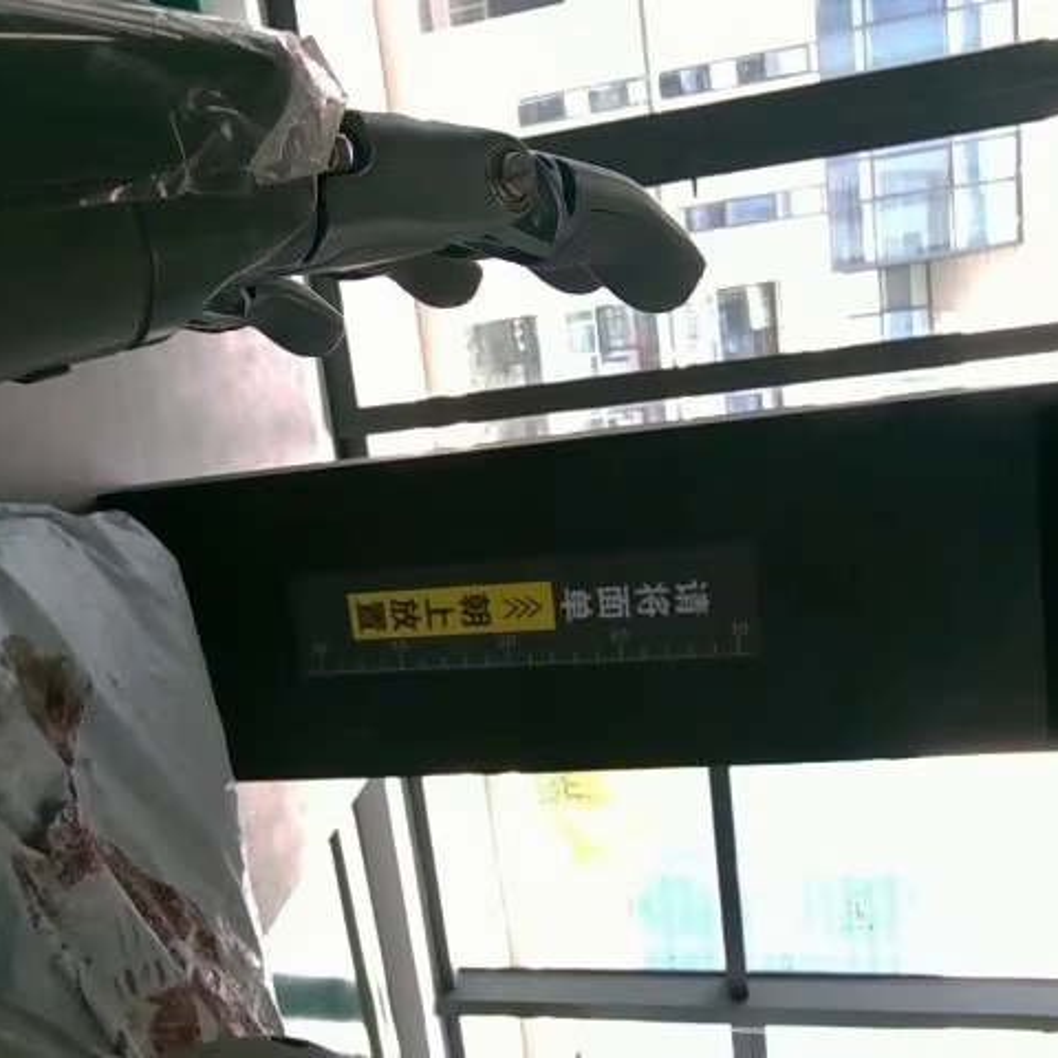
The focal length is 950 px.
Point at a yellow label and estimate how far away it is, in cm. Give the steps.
Location: (481, 607)
Endpoints: (350, 616), (555, 606)
Size in pixels = sqrt((555 - 350)^2 + (616 - 606)^2) = 205 px
Physical size ≈ 8.3 cm
Depth = focal length * physical size / size in pixels = 950 * 8.3 / 205 = 38.5 cm
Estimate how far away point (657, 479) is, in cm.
35.2
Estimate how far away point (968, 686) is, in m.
0.336
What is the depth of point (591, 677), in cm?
37.0
